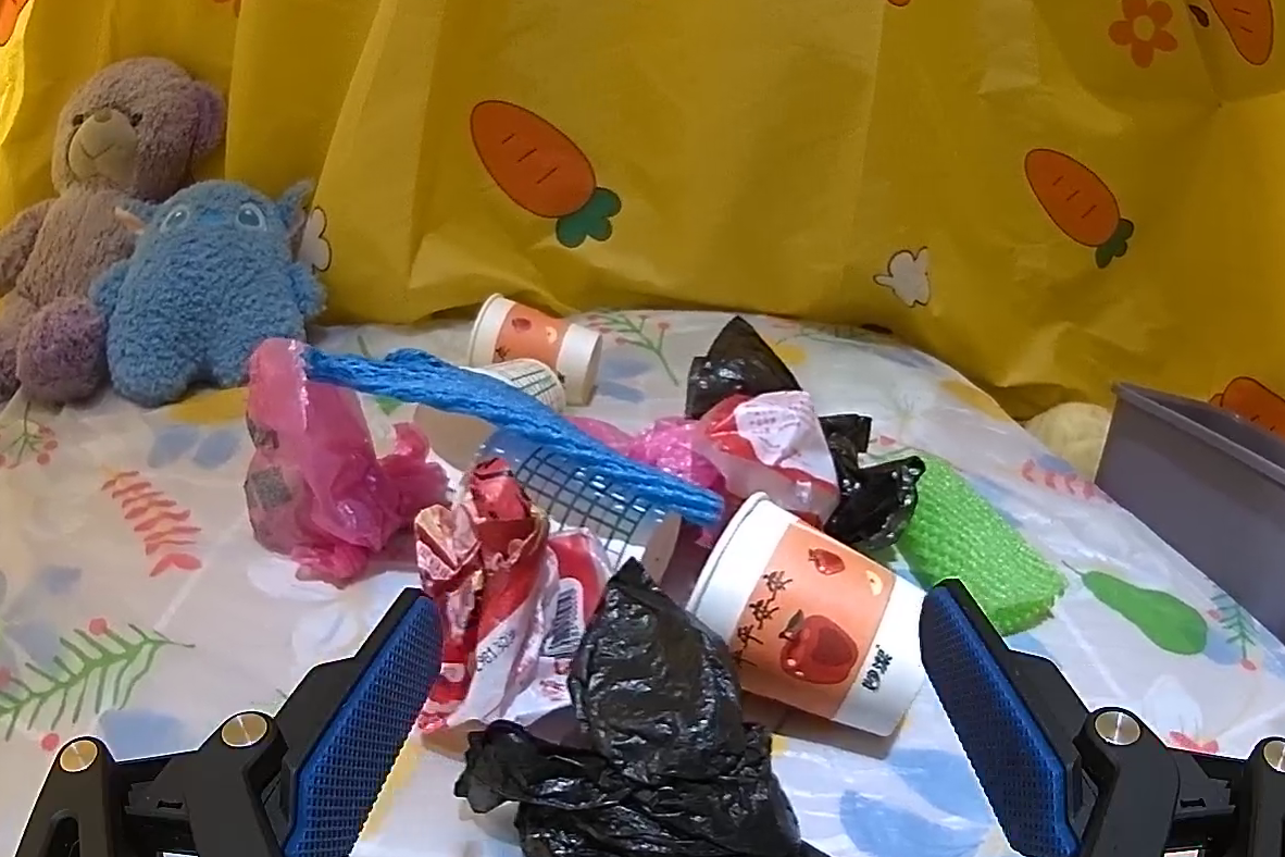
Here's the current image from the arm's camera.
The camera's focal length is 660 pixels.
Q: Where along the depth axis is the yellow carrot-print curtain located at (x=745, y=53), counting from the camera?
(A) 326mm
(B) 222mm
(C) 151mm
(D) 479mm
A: D
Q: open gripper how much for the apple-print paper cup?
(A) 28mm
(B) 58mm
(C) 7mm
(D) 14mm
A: B
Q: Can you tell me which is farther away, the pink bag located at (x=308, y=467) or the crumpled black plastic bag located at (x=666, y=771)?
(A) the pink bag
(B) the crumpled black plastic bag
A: A
